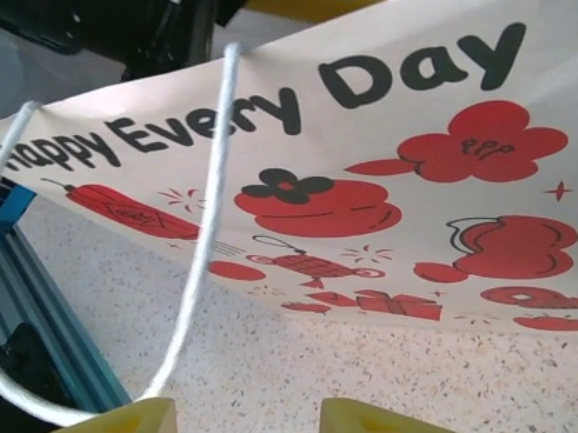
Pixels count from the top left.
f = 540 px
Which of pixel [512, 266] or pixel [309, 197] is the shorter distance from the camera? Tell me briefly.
Pixel [309, 197] is nearer the lens.
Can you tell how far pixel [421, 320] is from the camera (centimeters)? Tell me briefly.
32.8 cm from the camera.
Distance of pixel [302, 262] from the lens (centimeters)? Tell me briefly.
Roughly 25.6 cm.
